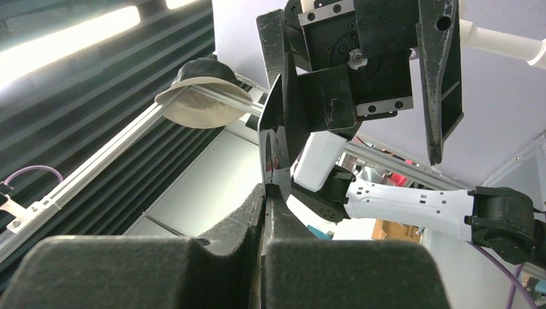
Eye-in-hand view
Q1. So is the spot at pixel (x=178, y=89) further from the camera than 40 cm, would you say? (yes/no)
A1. Yes

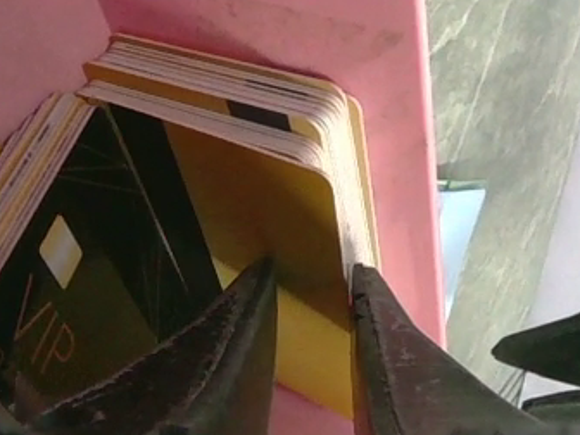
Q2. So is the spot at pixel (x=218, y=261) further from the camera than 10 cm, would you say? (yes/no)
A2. Yes

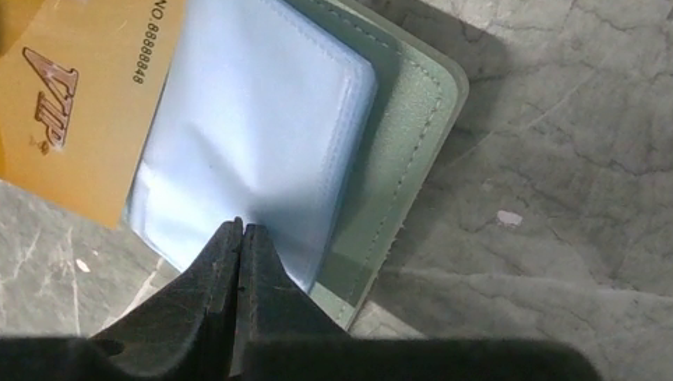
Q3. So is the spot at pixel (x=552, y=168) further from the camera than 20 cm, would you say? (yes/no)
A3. No

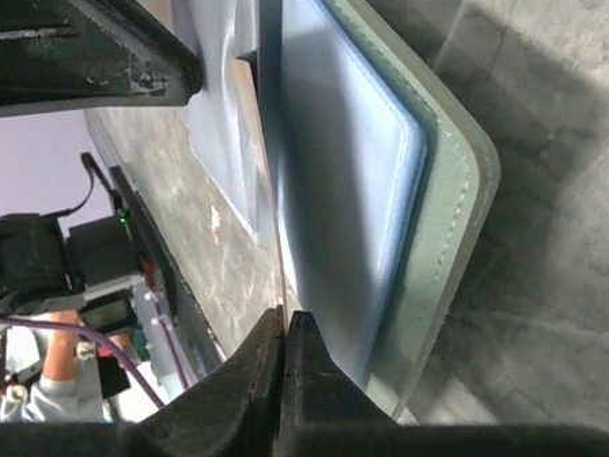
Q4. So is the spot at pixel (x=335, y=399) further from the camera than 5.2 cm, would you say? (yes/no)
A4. Yes

